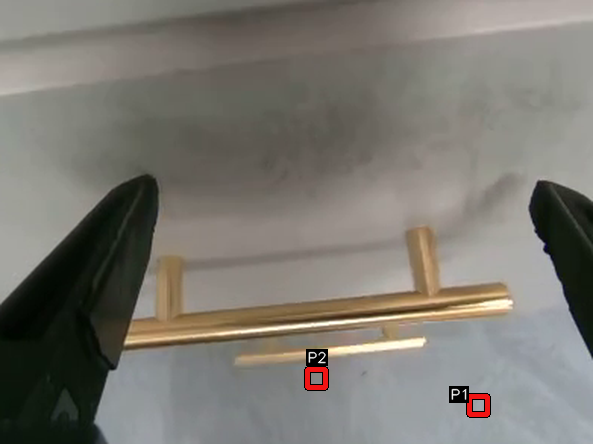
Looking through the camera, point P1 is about 57.0 cm away.
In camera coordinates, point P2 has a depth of 60.1 cm.
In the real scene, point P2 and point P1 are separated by 19.0 cm, point to point.
